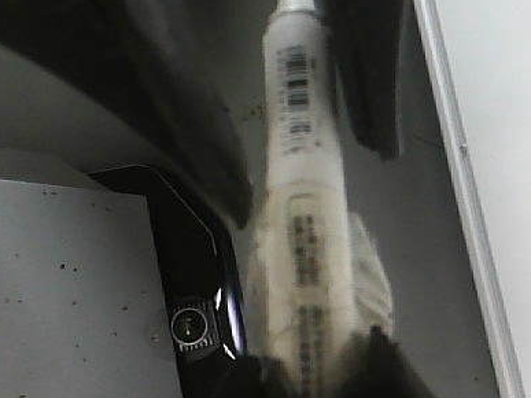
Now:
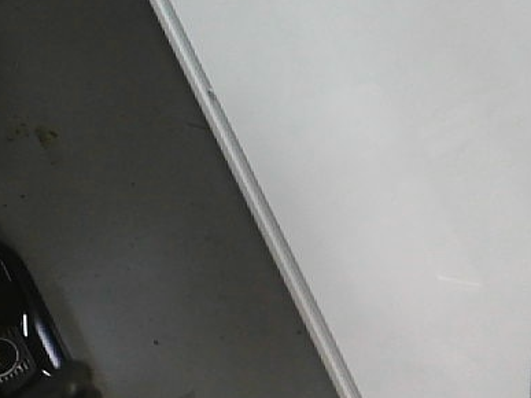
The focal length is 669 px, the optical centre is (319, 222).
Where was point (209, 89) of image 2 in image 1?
[462, 144]
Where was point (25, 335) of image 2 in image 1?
[216, 310]
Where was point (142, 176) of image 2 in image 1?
[355, 179]
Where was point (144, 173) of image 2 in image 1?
[359, 177]
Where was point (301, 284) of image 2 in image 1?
[513, 385]
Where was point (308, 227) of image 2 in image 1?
out of view
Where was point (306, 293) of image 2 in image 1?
[518, 397]
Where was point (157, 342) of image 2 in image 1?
hidden
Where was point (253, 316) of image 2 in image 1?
[432, 348]
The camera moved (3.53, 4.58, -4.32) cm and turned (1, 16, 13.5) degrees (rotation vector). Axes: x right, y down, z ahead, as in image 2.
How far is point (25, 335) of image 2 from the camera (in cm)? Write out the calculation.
Same point in image 1: (216, 310)
Lens distortion: small
Without the rotation = (216, 310) rotated by (-1, -16, -13.5) degrees = (40, 376)
Disparity in y = 376 - 335 = 41 px
Pixels from centre = 376 - 222 = 154 px
Depth = (focal length * move down - pixels from centre * move ahead) / disparity = (669 * 4.58 - 154 * (-4.32)) / 41 = (3064.02 - (-665.28)) / 41 = 3729.3 / 41 = 91.0 cm
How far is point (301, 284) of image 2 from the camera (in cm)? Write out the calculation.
Same point in image 1: (513, 385)
Lens distortion: small
Without the rotation = (513, 385) rotated by (-1, -16, -13.5) degrees = (355, 363)
Disparity in y = 363 - 284 = 79 px
Pixels from centre = 363 - 222 = 141 px
Depth = (focal length * move down - pixels from centre * move ahead) / disparity = (669 * 4.58 - 141 * (-4.32)) / 79 = (3064.02 - (-609.12)) / 79 = 3673.14 / 79 = 46.5 cm
